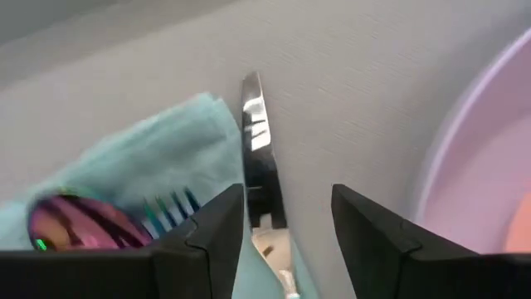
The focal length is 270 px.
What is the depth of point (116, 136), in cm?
13.2
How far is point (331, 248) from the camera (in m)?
0.150
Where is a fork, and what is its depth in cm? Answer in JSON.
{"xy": [153, 218], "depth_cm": 13.2}
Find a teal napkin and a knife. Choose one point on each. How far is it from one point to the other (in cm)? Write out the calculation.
Teal napkin: pixel (176, 153), depth ≈ 13.0 cm
Knife: pixel (271, 240), depth ≈ 14.3 cm
Offset in the image plane ≈ 6.6 cm
Depth offset = 14.3 - 13.0 = 1.3 cm
Distance = √(offset in the image plane² + depth offset²) = √(6.6² + 1.3²) = 6.7 cm
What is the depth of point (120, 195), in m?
0.128
